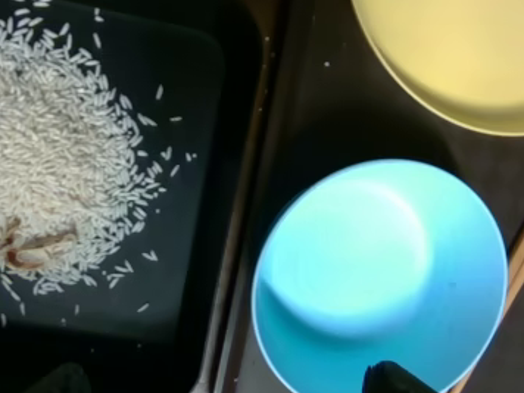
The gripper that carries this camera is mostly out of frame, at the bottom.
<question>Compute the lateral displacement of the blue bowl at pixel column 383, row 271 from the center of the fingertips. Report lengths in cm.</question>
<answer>Centering the tool tip on the blue bowl at pixel column 383, row 271 calls for a sideways translation of 8.7 centimetres right.</answer>
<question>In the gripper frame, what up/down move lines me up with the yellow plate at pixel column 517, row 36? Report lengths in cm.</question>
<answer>The up/down offset of the yellow plate at pixel column 517, row 36 from the tool axis, in gripper coordinates, is 4.9 centimetres up.</answer>
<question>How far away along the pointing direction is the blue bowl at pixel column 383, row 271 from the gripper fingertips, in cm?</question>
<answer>The approach-axis offset between the TCP and the blue bowl at pixel column 383, row 271 is 15.0 centimetres.</answer>
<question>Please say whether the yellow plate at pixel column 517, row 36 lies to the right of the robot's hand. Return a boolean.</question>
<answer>true</answer>
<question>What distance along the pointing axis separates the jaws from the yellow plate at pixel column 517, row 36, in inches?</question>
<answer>The forward offset of the yellow plate at pixel column 517, row 36 from the gripper's fingertips along the tool axis is 7.6 inches.</answer>
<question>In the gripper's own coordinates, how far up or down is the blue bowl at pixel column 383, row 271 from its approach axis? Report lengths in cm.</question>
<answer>The gripper's vertical error to the blue bowl at pixel column 383, row 271, expressed in its own frame, is 6.8 centimetres down.</answer>
